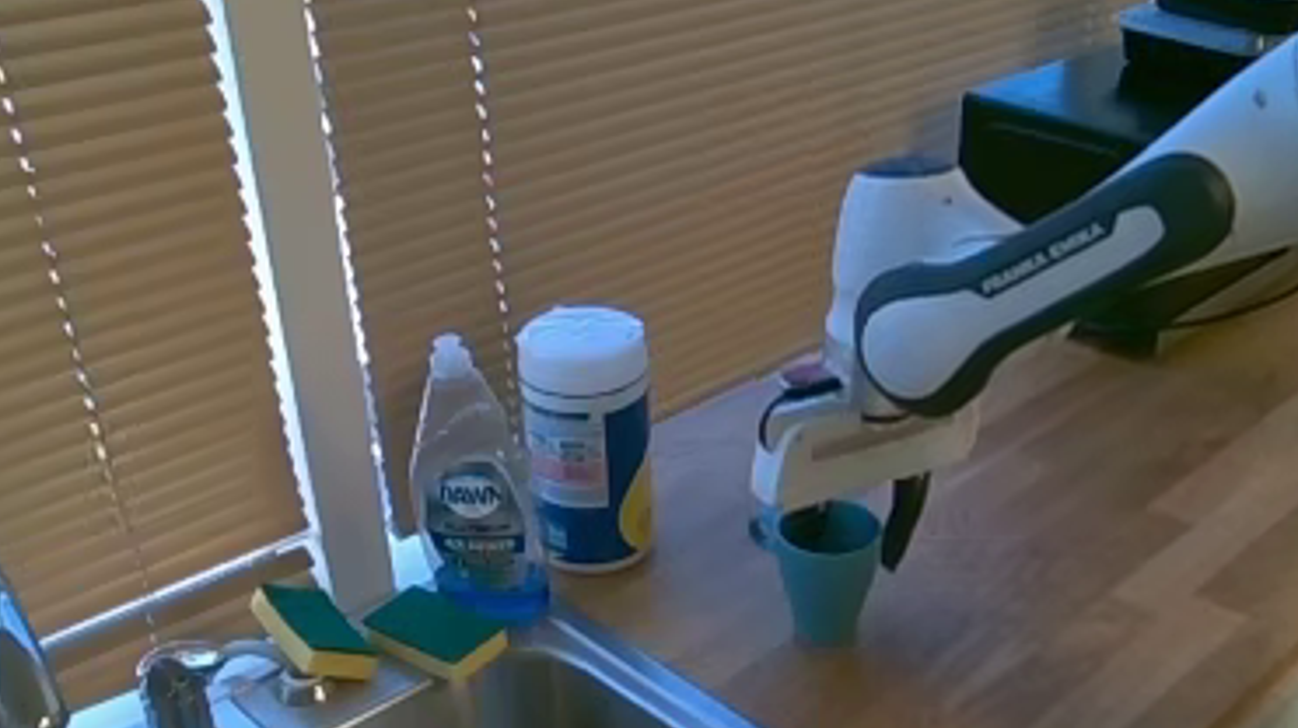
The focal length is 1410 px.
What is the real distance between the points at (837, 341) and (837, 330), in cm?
0.8
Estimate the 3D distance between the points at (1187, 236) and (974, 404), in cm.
34.0
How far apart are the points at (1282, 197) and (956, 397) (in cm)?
22.0
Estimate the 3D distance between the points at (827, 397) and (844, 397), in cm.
1.4
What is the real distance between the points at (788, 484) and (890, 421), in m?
0.090
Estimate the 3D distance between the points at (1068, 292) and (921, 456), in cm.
30.4
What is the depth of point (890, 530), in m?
1.160
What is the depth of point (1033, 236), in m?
0.819
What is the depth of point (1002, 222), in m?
0.954
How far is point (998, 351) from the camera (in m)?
0.853
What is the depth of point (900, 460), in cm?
109.3
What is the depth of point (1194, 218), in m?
0.768
